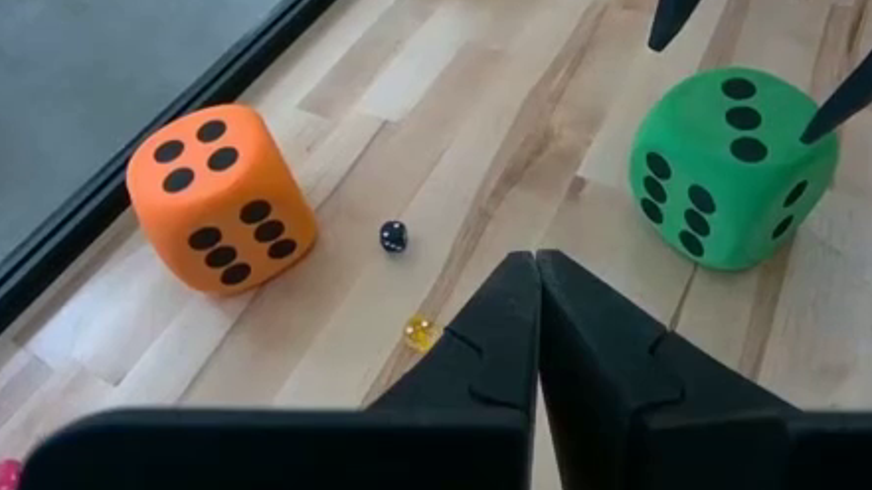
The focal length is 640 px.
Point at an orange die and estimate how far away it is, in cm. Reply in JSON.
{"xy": [224, 212], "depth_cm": 33.4}
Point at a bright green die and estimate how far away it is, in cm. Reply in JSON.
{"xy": [730, 178], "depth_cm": 30.0}
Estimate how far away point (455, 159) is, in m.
0.43
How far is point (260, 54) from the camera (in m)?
0.52
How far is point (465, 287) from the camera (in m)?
0.37
